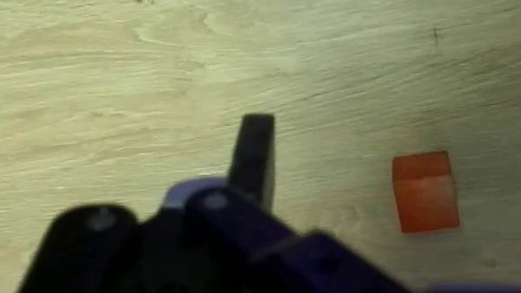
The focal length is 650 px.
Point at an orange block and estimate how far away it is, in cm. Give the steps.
Position in the image: (426, 206)
Opposite edges: (419, 154), (429, 229)
Span in pixels = sqrt((429 - 419)^2 + (229 - 154)^2) = 76 px
Actual span: about 5.0 cm
Distance = focal length * actual span / span in pixels = 650 * 5.0 / 76 = 42.8 cm
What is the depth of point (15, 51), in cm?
46.9
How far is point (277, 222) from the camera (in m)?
0.11
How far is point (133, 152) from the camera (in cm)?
48.1
